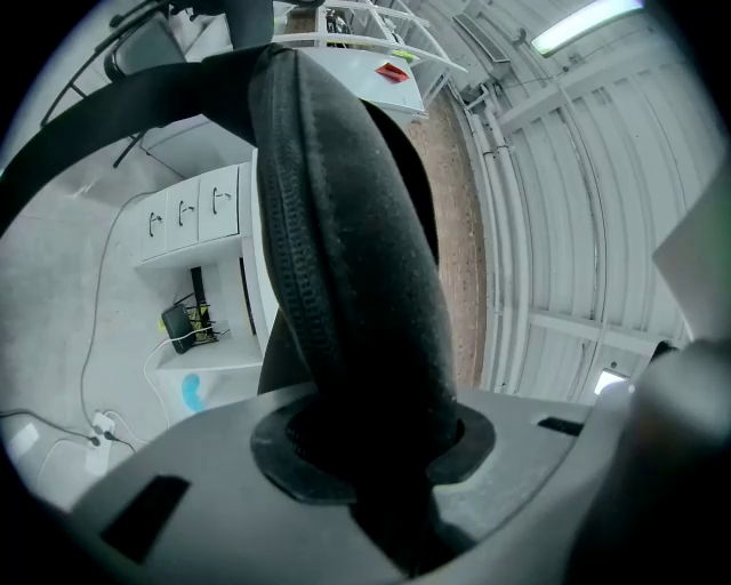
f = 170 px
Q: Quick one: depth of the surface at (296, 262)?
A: It's 6.2 cm away.
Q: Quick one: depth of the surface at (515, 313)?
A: It's 130.1 cm away.
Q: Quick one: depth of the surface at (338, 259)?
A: It's 6.4 cm away.
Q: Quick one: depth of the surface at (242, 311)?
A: It's 96.7 cm away.
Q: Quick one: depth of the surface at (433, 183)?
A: It's 132.5 cm away.
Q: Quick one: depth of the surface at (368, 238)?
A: It's 6.4 cm away.
